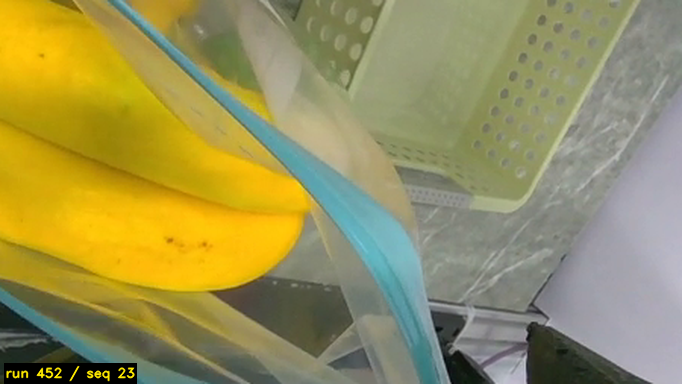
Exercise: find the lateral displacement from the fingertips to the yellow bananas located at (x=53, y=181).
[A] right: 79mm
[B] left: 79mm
[B] left: 79mm

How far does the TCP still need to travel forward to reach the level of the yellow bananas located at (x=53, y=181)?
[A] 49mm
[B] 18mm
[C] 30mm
[A] 49mm

